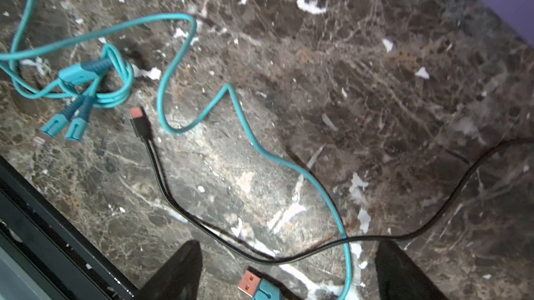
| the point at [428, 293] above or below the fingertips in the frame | Below. |
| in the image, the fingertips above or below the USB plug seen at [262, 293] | Above. |
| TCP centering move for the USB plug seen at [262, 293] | 1in left / 4in down. |
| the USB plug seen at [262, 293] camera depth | 7in. |
